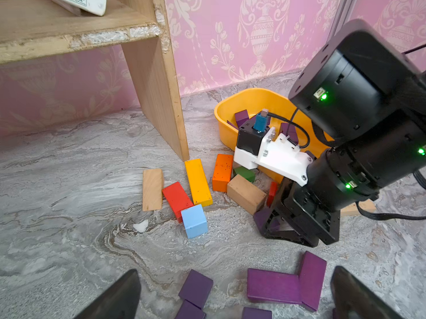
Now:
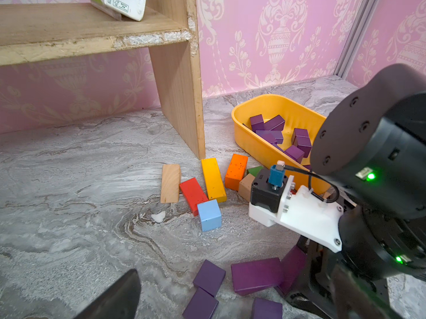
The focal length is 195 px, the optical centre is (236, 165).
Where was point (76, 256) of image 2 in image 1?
[51, 276]
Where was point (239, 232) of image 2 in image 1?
[226, 237]
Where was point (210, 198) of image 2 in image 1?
[195, 202]
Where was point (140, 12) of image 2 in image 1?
[102, 5]
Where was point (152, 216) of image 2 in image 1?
[134, 226]
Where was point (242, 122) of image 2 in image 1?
[226, 119]
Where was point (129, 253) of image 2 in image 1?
[109, 268]
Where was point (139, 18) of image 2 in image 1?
[101, 12]
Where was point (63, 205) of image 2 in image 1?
[35, 220]
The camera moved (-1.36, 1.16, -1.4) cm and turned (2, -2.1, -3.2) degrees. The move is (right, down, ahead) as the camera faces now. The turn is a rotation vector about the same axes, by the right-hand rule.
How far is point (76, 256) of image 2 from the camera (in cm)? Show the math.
Same point in image 1: (51, 276)
Lens distortion: small, but non-square pixels can throw off triangulation
Depth ≈ 26.0 cm
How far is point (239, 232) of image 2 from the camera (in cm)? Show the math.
Same point in image 1: (226, 237)
Lens distortion: small, but non-square pixels can throw off triangulation
Depth ≈ 29.8 cm
